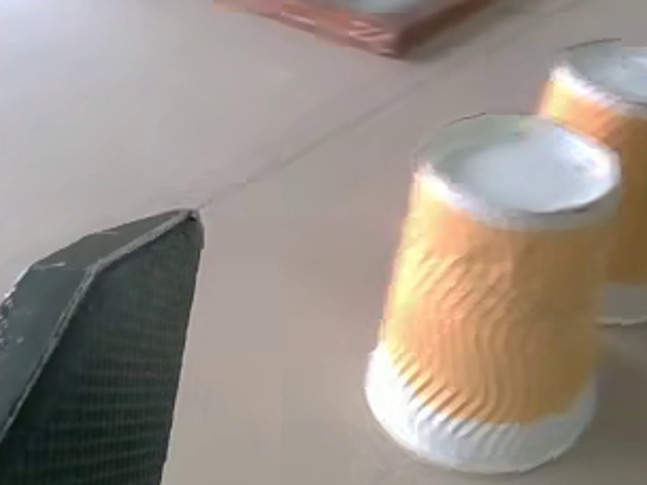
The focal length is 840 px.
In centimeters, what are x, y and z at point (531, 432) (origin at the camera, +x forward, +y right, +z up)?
(24.4, 6.1, -5.6)

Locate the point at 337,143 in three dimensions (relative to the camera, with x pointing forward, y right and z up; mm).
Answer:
(409, 8, 48)

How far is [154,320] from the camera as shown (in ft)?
0.29

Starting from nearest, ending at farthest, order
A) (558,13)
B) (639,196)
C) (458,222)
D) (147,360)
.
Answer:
1. (147,360)
2. (458,222)
3. (639,196)
4. (558,13)

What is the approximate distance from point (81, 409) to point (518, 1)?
55.6 centimetres

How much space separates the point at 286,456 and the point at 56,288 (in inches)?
7.42

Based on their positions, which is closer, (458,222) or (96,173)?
(458,222)

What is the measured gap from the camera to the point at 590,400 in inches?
10.32

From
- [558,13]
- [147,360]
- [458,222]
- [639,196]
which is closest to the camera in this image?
[147,360]

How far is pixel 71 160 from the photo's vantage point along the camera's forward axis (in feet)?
1.30

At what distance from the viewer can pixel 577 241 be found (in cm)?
21.6

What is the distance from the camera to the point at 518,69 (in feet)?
1.57

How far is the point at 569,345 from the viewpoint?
0.23 m

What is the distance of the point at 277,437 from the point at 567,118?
0.14m

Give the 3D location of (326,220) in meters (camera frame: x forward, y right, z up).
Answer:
(0.355, 0.002, 0.010)

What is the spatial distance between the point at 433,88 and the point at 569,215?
257 mm

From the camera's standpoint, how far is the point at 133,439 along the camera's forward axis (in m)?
0.08

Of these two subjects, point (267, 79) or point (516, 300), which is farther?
point (267, 79)

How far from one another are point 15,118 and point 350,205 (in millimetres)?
180

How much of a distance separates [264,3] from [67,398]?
0.50 metres

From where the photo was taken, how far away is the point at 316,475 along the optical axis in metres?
0.25

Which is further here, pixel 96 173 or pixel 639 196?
pixel 96 173

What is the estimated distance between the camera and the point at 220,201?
1.204ft
